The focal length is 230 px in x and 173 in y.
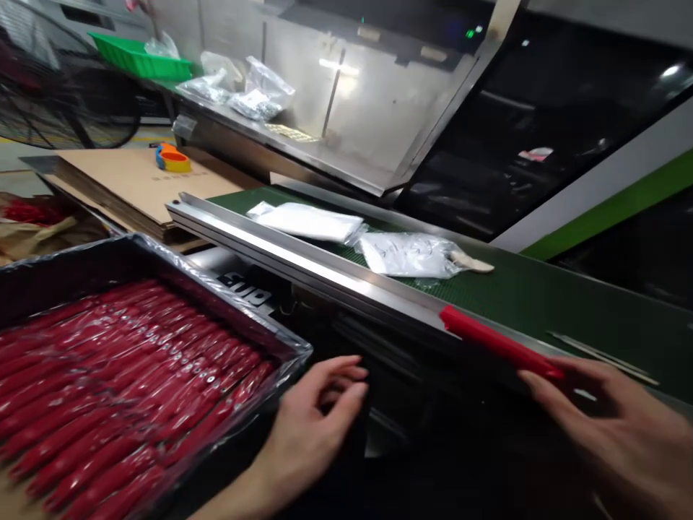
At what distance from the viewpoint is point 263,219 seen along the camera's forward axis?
0.513 m

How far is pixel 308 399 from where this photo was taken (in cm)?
20.4

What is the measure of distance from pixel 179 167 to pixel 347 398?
101.6 centimetres

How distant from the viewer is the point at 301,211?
57.6 centimetres

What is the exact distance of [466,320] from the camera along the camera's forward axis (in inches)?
9.06

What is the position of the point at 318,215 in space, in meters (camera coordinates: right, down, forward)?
(-0.070, -0.148, 0.569)

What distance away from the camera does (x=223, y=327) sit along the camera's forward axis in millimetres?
538

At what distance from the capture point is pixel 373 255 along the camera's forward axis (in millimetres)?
492

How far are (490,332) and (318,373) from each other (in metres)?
0.177

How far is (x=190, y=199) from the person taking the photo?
56.4cm

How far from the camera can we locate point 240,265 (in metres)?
0.699

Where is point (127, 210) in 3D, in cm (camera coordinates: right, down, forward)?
(-63.3, -19.0, 67.5)

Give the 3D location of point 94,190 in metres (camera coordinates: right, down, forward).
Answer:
(-0.773, -0.283, 0.718)

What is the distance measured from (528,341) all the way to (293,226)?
0.493 m

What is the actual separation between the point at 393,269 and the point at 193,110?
47.29 inches

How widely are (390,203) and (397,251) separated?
0.944ft

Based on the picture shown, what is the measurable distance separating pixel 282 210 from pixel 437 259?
0.391 meters

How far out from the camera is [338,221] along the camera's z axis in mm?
557
